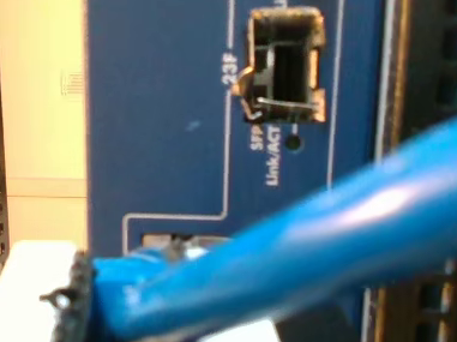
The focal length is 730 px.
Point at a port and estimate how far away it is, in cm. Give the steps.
Pixel: (278, 89)
Opposite edges: (278, 9), (278, 121)
Apparent span = 121 − 9 = 112 px
Real span ≈ 1.6 cm
Depth = focal length × real span ÷ apparent span = 730 × 1.6 ÷ 112 = 10.4 cm
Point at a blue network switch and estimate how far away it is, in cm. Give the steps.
Pixel: (180, 166)
Opposite edges: (88, 118), (376, 118)
Apparent span = 376 − 88 = 288 px
Real span ≈ 4.3 cm
Depth = focal length × real span ÷ apparent span = 730 × 4.3 ÷ 288 = 10.9 cm
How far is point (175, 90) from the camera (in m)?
0.11
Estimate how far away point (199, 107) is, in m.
0.11
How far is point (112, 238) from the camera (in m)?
0.12
